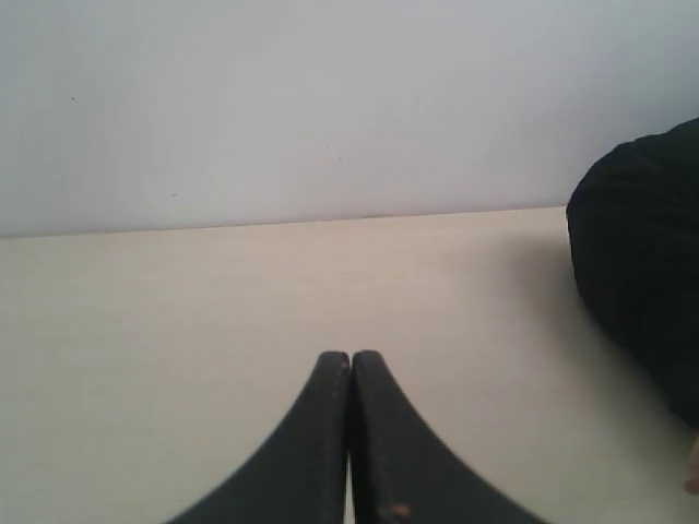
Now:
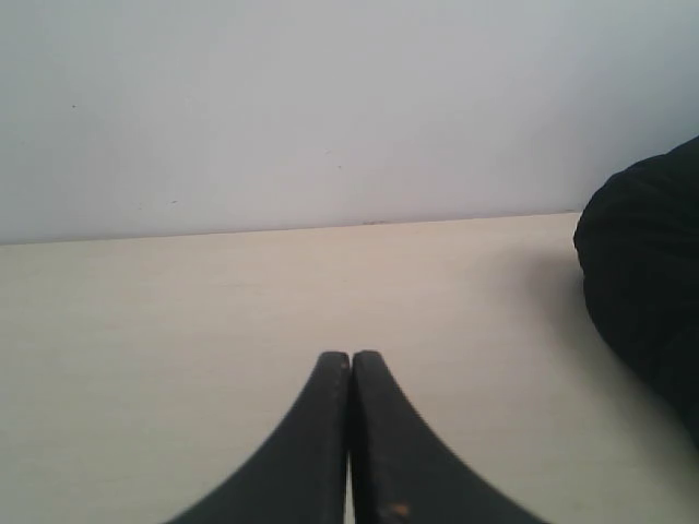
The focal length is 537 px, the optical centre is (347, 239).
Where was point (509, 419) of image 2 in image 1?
[502, 409]
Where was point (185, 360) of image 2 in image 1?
[180, 355]
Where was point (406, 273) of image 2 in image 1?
[400, 266]
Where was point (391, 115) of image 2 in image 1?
[384, 108]
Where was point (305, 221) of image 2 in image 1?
[299, 214]
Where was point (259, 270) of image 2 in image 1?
[254, 264]
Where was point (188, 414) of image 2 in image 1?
[184, 408]
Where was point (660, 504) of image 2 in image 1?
[649, 491]
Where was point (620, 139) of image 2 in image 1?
[612, 130]
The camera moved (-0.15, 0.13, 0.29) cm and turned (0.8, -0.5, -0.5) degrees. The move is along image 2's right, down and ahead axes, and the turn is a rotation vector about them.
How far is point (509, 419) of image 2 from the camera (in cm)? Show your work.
In image 1: (502, 409)
Lens distortion: small
Corrected for the turn = (502, 409) rotated by (-0.8, 0.5, 0.5) degrees = (506, 419)
Disparity in x = 506 - 509 = -3 px, too small to triangulate
Depth ≈ 40.1 cm
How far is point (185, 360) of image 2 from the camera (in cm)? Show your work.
In image 1: (180, 355)
Lens distortion: small
Corrected for the turn = (180, 355) rotated by (-0.8, 0.5, 0.5) degrees = (184, 361)
Disparity in x = 184 - 185 = -1 px, too small to triangulate
Depth ≈ 45.9 cm
